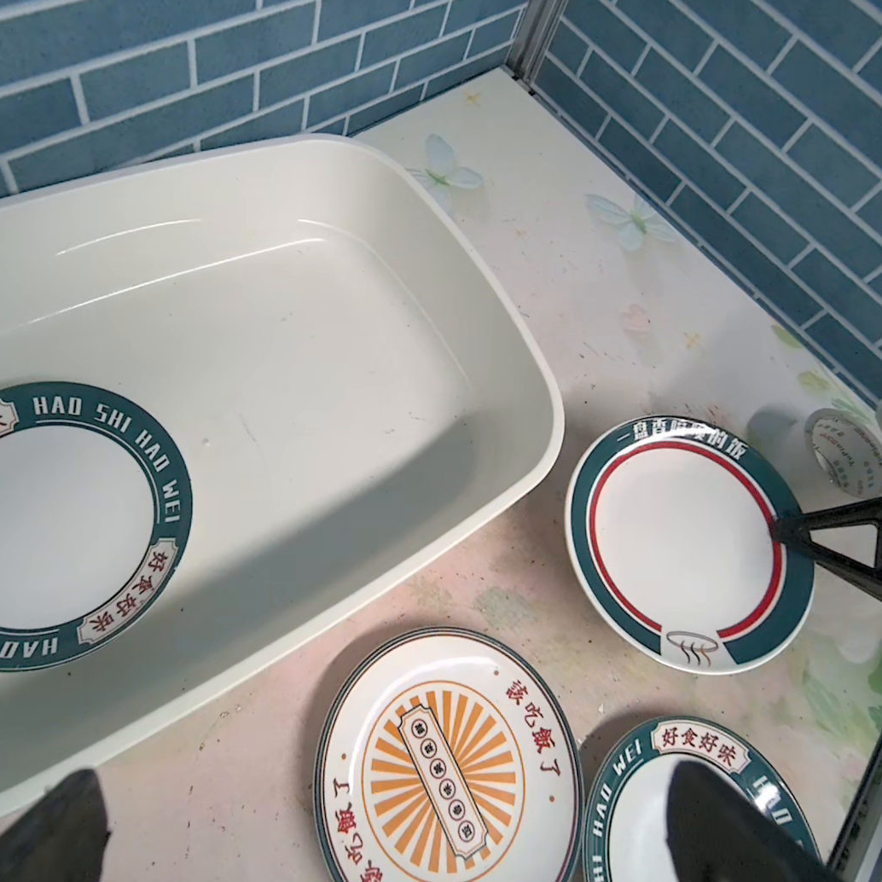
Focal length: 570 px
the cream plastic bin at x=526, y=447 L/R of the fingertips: right
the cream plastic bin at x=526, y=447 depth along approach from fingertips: 314 millimeters
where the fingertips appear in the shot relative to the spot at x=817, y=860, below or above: above
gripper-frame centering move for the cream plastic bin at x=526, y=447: right 110 millimeters and down 94 millimeters
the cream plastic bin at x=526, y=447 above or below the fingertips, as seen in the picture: above
